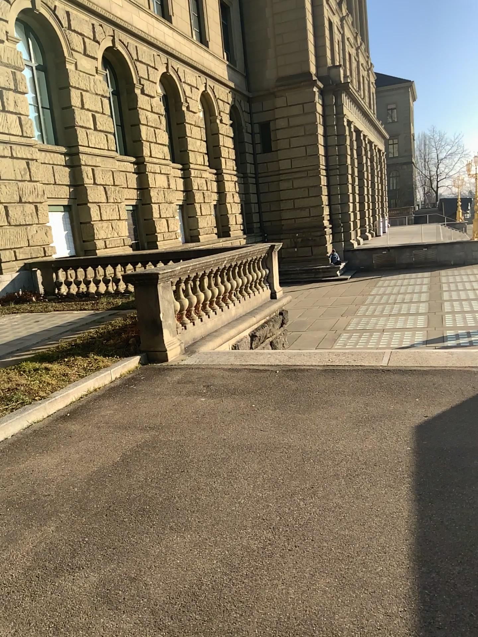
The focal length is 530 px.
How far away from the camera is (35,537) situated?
8.91ft

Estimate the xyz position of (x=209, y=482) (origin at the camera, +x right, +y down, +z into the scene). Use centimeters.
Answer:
(-17, 103, 317)

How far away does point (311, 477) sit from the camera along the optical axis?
3.12 metres

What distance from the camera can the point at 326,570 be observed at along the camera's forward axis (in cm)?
229

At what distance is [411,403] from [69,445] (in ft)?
8.63

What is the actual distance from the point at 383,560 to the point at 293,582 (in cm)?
41

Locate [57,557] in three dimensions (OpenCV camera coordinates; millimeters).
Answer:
(-866, 1180, 2535)

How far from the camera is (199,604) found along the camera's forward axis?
2127mm

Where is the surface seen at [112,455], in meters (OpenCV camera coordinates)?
(-0.88, 1.01, 3.70)

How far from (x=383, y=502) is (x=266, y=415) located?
1548 millimetres

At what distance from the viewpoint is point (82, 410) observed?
493 cm

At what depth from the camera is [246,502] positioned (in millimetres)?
2902

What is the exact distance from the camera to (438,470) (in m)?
3.04

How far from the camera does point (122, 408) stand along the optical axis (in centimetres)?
482

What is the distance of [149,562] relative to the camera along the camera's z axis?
2.43m

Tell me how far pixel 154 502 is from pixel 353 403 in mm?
1934

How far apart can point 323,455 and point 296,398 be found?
114 centimetres
